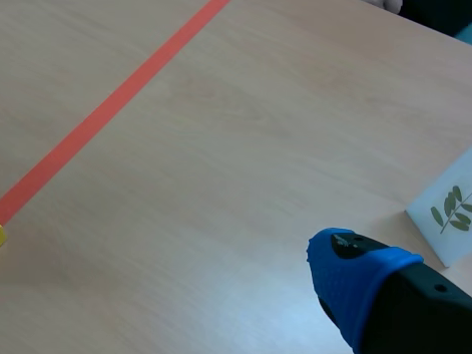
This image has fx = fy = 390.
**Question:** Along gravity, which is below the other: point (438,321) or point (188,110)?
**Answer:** The one that's lower is point (188,110).

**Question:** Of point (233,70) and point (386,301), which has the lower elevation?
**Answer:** Of point (233,70) and point (386,301), point (233,70) is lower.

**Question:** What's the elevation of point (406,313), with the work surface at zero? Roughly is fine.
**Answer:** Relative to the work surface, the height of point (406,313) is 9 in.

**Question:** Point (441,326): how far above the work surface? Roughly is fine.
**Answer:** Point (441,326) is 9 in above the work surface.

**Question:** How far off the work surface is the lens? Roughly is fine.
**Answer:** The lens's height over the work surface is 12 in.

